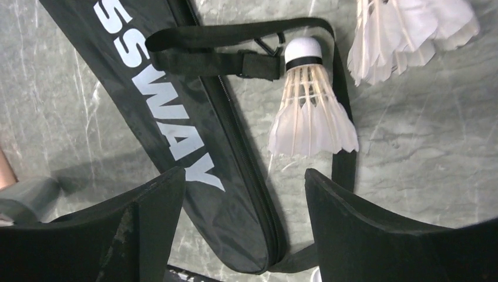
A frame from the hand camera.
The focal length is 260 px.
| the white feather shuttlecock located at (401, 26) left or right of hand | right |
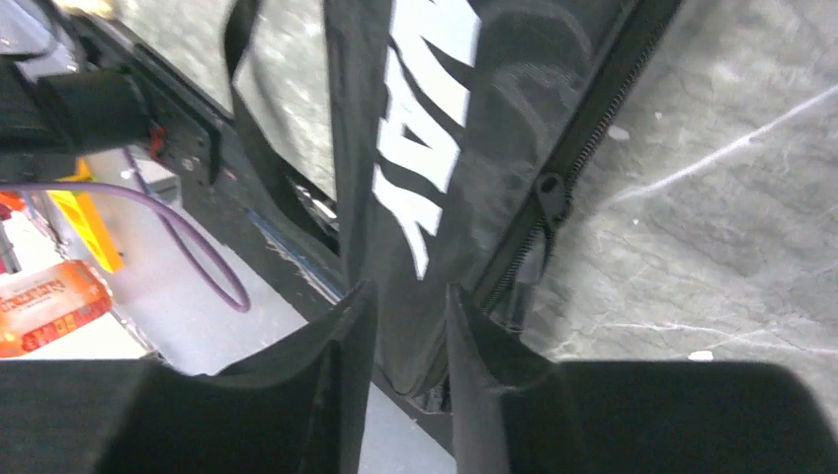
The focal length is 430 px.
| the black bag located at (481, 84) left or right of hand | right |
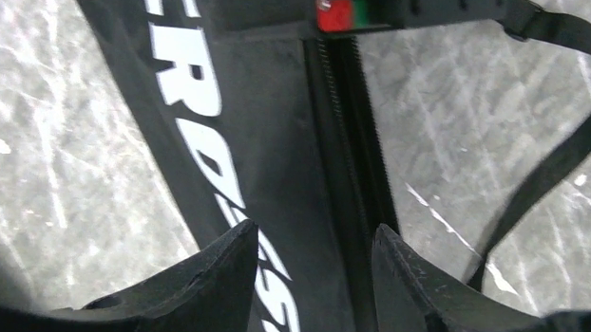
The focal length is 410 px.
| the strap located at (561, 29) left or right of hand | right |
